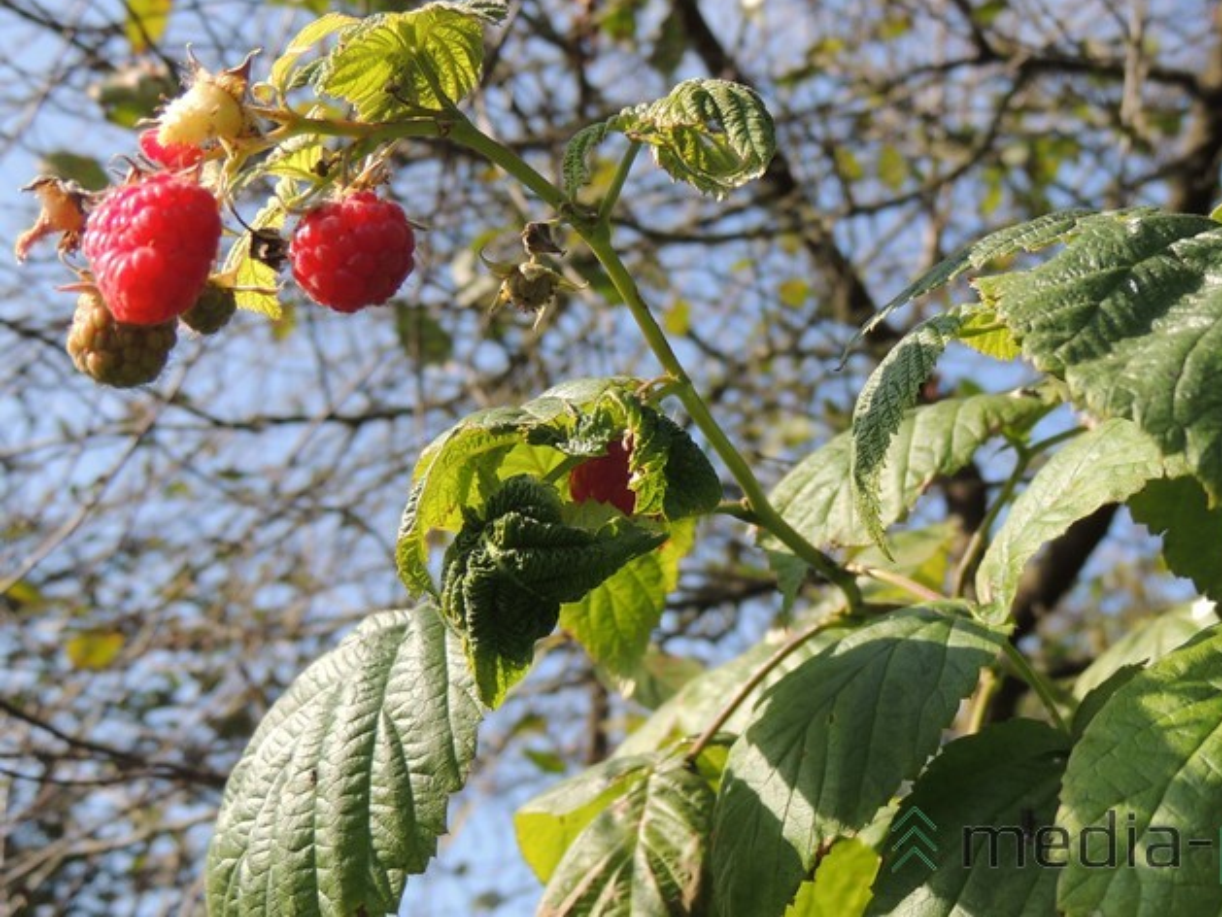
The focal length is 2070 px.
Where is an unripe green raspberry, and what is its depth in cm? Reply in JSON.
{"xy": [117, 344], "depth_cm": 30.7}
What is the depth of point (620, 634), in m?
0.366
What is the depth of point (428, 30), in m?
0.305
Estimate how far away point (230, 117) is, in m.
0.304
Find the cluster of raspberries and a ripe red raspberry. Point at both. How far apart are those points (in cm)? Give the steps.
Cluster of raspberries: at (181, 259), depth ≈ 29.7 cm
Ripe red raspberry: at (152, 247), depth ≈ 29.5 cm
Gap across the image ≈ 0.4 cm
Depth gap = 29.7 - 29.5 = 0.2 cm
Distance = √(gap across the image² + depth gap²) = √(0.4² + 0.2²) = 0.4 cm
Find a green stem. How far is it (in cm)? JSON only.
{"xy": [659, 348], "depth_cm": 30.9}
